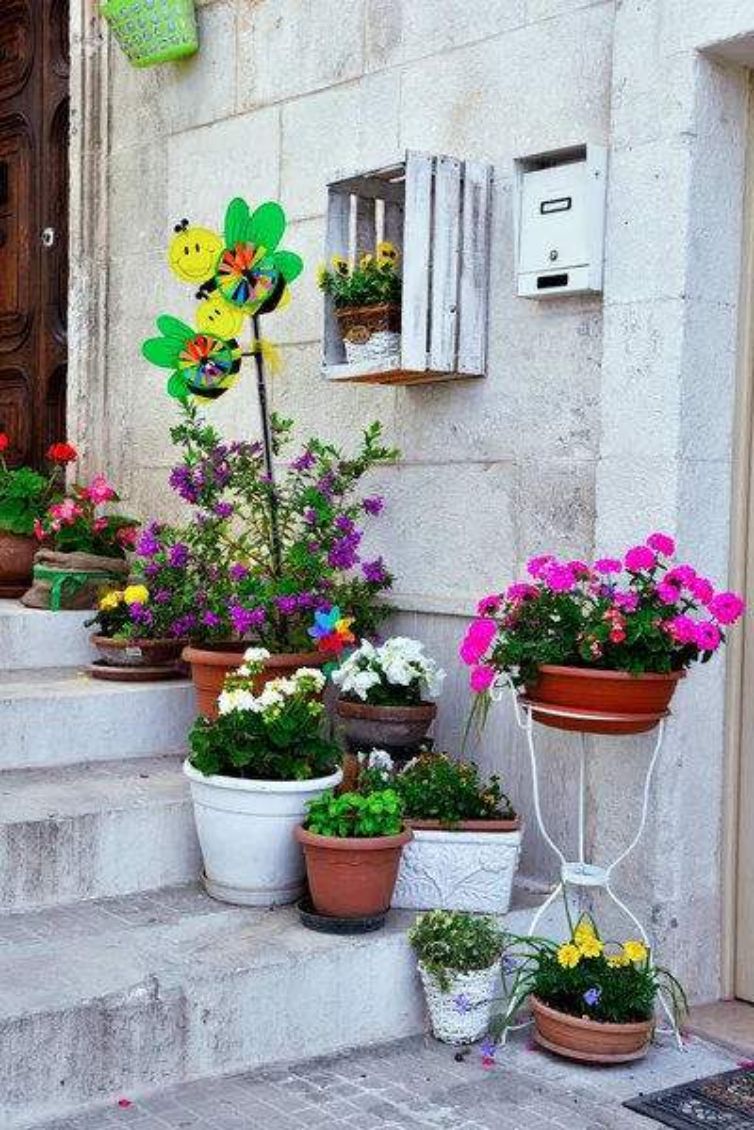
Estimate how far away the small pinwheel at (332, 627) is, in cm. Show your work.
Edges: (336, 606), (336, 655)
True span ≈ 15.0 cm
Span in pixels = 655 - 606 = 49 px
Focal length ≈ 1430 px
Depth = focal length × true span / span in pixels = 1430 × 15.0 / 49 = 437.8 cm
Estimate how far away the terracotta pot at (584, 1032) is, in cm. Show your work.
Edges: (532, 1026), (649, 1045)
True span ≈ 29.2 cm
Span in pixels = √((649 - 532)² + (1045 - 1026)²) = 119 px
Depth = focal length × true span / span in pixels = 1430 × 29.2 / 119 = 350.9 cm
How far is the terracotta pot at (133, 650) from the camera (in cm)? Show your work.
Edges: (91, 641), (186, 646)
True span ≈ 33.9 cm
Span in pixels = √((186 - 91)² + (646 - 641)²) = 95 px
Depth = focal length × true span / span in pixels = 1430 × 33.9 / 95 = 510.3 cm
